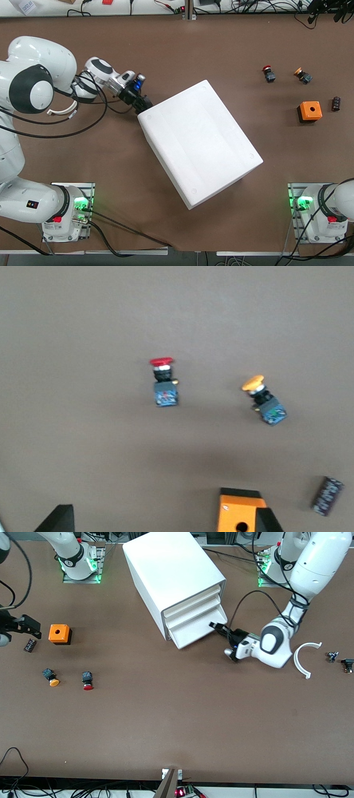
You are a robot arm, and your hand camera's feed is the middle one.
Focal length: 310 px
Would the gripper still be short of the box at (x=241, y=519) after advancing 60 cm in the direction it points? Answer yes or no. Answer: No
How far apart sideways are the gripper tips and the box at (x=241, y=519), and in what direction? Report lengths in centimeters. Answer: Right by 9.9 cm
